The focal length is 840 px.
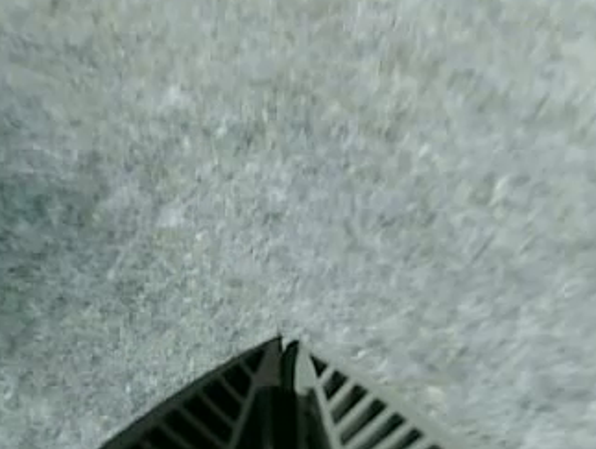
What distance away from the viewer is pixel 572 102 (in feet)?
0.811

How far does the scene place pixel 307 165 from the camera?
0.234 meters

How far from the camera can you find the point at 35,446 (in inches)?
8.22

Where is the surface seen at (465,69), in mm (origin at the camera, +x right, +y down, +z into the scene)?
(50, -46, 247)

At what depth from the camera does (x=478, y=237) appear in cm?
23.3

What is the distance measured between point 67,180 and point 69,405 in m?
0.059

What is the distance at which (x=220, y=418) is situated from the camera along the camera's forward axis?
111mm

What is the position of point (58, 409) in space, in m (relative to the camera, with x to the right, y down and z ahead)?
(-0.060, 0.046, 0.211)

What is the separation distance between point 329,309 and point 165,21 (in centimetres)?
9.5

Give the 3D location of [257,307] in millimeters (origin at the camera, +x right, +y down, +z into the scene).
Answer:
(-11, 22, 223)

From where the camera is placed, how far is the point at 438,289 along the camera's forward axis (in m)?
0.228

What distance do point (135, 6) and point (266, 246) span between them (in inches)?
3.13

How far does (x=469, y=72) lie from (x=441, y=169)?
1.25 inches

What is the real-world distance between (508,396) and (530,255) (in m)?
0.040

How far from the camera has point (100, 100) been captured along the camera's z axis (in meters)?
0.234

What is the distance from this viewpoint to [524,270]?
0.231 m

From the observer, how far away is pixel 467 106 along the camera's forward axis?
0.244 metres

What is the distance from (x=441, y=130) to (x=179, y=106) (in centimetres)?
7.5
